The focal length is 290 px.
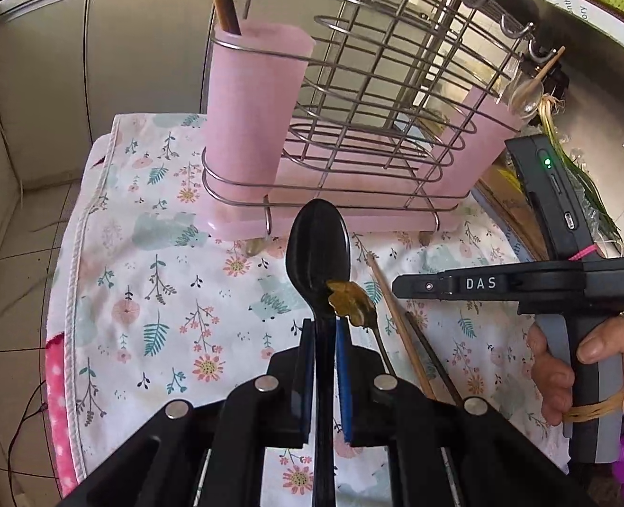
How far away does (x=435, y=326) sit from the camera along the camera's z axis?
240mm

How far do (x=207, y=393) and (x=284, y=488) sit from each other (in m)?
0.077

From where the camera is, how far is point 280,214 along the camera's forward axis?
22.4cm

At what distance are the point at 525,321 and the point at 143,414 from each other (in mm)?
379

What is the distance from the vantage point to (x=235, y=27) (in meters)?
0.115

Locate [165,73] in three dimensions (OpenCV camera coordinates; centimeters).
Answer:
(-44.5, -53.6, 67.1)

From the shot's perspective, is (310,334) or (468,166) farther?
(468,166)

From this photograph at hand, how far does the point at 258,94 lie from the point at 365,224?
0.147 m

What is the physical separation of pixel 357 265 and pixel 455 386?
0.139 metres

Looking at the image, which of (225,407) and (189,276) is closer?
(225,407)

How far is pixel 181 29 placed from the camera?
1.902ft

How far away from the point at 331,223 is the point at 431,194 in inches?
6.30

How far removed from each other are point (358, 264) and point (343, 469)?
170mm

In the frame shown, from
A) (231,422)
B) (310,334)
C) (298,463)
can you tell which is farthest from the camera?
(298,463)

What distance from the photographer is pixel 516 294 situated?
0.121m

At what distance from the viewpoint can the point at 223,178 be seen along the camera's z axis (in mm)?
195

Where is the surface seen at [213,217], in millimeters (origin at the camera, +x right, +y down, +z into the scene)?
(-75, -27, 211)

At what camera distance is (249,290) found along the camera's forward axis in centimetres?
21.5

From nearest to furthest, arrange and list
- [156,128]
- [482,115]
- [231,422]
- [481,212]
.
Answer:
[231,422]
[482,115]
[156,128]
[481,212]

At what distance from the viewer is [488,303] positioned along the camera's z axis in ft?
0.899

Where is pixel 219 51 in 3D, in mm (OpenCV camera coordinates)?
(-51, -108, 123)

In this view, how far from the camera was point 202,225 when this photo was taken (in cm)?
23.4

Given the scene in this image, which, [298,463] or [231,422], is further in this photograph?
[298,463]
